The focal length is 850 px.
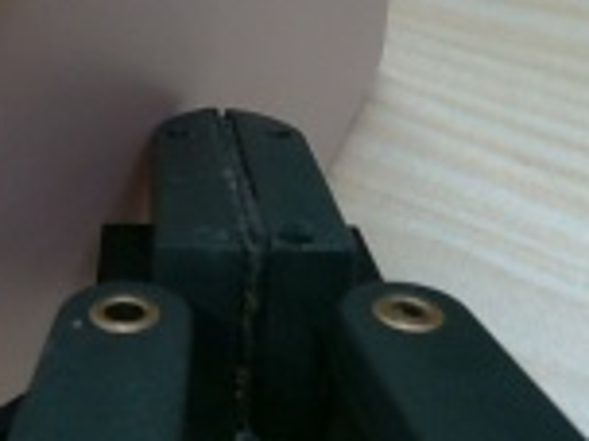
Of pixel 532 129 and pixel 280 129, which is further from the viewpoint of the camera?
pixel 532 129

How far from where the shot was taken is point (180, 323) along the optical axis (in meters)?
0.070

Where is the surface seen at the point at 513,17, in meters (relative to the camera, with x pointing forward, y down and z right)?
(0.222, -0.052, 0.055)

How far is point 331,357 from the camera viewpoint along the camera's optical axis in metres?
0.077

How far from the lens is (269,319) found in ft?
0.258

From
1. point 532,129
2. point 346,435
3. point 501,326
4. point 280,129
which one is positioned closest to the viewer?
point 346,435

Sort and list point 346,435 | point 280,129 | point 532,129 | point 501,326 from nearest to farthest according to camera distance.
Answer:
point 346,435, point 280,129, point 501,326, point 532,129

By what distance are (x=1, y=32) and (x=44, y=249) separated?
1.11 inches

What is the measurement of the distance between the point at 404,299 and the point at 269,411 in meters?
0.017

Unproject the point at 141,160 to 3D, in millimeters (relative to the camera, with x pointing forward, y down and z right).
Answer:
(101, -7, -19)

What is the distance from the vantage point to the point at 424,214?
18.9 centimetres

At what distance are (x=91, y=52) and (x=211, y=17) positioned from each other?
0.025m

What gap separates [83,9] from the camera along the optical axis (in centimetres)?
7.8

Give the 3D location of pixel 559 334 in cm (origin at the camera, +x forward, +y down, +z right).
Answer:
(17.4, 2.1, 4.9)

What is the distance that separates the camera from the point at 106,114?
0.089 meters

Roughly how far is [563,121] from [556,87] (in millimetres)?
11

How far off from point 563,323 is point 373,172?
0.049 metres

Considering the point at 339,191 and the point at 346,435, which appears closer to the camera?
the point at 346,435

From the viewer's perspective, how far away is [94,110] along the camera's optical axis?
0.284 feet

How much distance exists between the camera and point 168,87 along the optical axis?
99 millimetres

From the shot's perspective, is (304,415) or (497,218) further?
(497,218)

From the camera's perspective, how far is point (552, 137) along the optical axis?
0.201m

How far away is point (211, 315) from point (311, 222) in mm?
13
